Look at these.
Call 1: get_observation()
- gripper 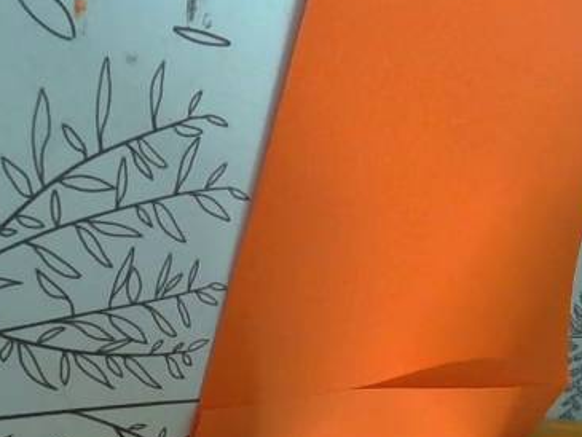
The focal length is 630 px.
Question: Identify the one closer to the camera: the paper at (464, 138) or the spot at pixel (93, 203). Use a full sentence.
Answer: Comparing the paper at (464, 138) with the spot at pixel (93, 203), the nearer to the camera is the spot at pixel (93, 203).

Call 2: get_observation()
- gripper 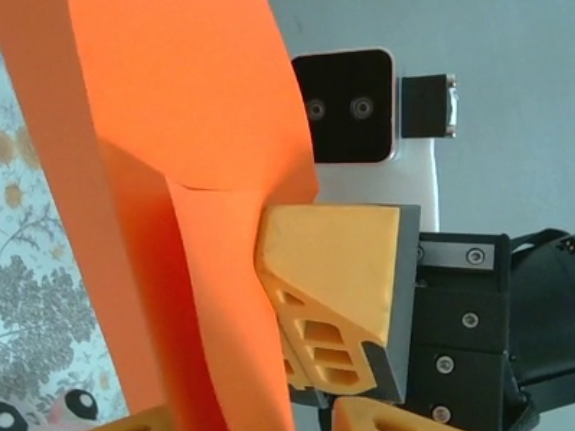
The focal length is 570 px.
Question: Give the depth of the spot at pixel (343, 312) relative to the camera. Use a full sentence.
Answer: Relative to the camera, the spot at pixel (343, 312) sits at a depth of 0.127 metres.

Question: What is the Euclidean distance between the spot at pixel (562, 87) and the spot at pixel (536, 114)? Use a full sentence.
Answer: Measured point to point, the spot at pixel (562, 87) and the spot at pixel (536, 114) are 0.043 metres apart.

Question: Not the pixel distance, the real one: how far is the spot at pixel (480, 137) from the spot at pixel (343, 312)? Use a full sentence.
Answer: A straight line from the spot at pixel (480, 137) to the spot at pixel (343, 312) would be 0.639 metres long.

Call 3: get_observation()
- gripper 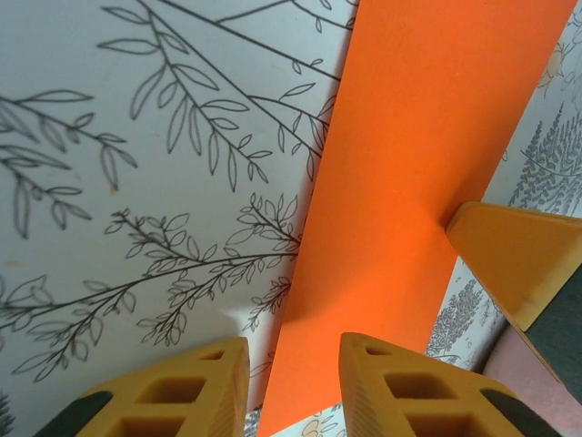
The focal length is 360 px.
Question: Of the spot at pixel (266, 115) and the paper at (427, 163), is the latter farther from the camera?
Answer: Yes.

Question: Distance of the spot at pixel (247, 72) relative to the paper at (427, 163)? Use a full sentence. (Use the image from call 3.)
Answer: The Euclidean distance from the paper at (427, 163) to the spot at pixel (247, 72) measures 0.071 metres.

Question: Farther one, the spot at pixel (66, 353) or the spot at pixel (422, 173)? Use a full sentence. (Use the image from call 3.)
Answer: In terms of distance to the camera, between the spot at pixel (66, 353) and the spot at pixel (422, 173) the larger belongs to the spot at pixel (422, 173).

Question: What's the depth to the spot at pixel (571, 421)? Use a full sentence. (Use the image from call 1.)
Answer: The distance between the camera and the spot at pixel (571, 421) comes out to 0.157 metres.

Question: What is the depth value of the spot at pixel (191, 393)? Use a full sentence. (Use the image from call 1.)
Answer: The spot at pixel (191, 393) is at a depth of 0.086 metres.

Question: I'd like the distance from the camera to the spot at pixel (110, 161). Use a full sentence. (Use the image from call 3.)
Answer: Measured from the camera, the spot at pixel (110, 161) is 0.059 metres away.

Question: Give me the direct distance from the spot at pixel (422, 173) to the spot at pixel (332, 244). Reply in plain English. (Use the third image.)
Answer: Straight-line distance, the spot at pixel (422, 173) to the spot at pixel (332, 244): 0.040 metres.

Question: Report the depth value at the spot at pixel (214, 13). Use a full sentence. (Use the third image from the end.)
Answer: The spot at pixel (214, 13) sits 0.077 metres from the camera.

